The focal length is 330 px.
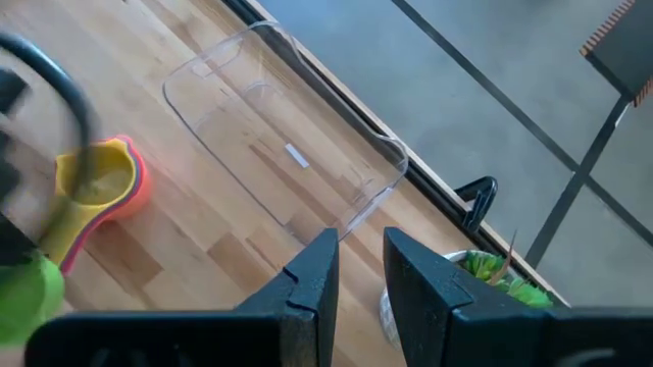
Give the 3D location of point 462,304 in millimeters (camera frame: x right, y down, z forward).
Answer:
(24, 22, 60)

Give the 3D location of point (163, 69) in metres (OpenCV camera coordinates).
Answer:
(-0.237, -0.161, 0.461)

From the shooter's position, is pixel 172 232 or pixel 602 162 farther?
pixel 602 162

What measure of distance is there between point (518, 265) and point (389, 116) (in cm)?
113.5

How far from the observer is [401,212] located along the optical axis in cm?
48.7

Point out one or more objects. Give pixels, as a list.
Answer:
- potted plant (490, 280)
- clear basket (287, 153)

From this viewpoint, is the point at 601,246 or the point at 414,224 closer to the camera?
the point at 414,224

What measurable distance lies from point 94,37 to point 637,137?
103.12 inches

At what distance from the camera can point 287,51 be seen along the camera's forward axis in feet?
1.677

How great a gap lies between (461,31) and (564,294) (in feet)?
4.785

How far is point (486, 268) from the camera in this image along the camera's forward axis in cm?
33.8

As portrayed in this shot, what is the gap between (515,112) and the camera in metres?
1.766

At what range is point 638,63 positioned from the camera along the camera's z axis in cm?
215.3

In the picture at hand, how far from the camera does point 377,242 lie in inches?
18.27

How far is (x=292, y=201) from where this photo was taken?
45.1cm

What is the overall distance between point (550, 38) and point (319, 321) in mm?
2578

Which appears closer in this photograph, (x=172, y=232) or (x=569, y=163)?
(x=172, y=232)

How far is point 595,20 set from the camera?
2202mm
